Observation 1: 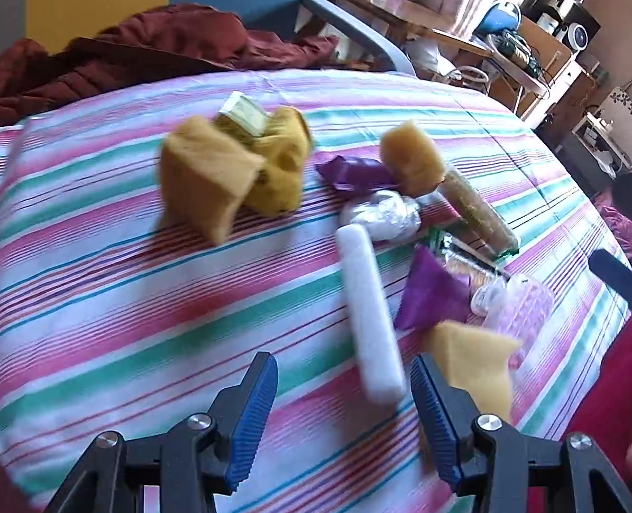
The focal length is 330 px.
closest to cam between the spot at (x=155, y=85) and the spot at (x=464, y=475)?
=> the spot at (x=464, y=475)
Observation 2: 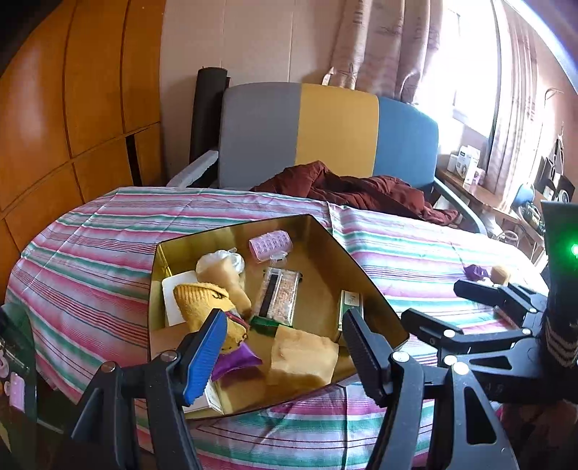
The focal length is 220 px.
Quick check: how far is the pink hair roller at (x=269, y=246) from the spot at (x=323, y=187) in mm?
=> 402 millimeters
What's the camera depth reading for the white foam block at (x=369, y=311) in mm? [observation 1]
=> 159 millimeters
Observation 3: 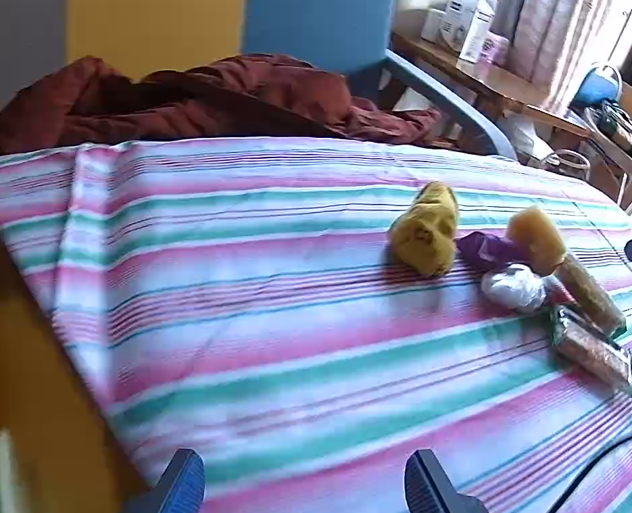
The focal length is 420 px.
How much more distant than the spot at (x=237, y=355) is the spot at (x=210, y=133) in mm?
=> 273 millimeters
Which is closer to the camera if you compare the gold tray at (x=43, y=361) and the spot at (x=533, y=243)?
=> the gold tray at (x=43, y=361)
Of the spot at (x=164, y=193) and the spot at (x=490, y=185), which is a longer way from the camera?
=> the spot at (x=490, y=185)
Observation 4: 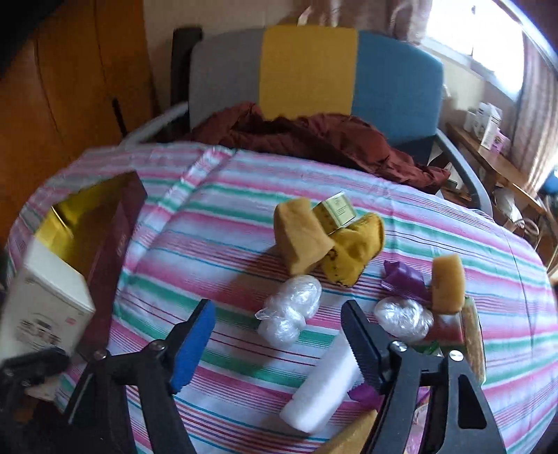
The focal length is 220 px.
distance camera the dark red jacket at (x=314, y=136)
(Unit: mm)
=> 425 millimeters
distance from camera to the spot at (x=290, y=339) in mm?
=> 160 millimeters
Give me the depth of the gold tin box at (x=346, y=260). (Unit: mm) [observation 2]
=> 321 millimeters
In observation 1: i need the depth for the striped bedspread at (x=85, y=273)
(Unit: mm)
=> 176 millimeters
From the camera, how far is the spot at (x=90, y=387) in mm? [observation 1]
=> 141 millimeters
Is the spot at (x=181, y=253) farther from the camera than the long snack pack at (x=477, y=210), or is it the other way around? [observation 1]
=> the long snack pack at (x=477, y=210)
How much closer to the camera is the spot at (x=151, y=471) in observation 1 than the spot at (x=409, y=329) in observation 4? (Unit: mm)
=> 102 millimeters
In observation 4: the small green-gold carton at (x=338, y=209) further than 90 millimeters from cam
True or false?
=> true
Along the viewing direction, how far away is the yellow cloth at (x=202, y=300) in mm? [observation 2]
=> 193 millimeters
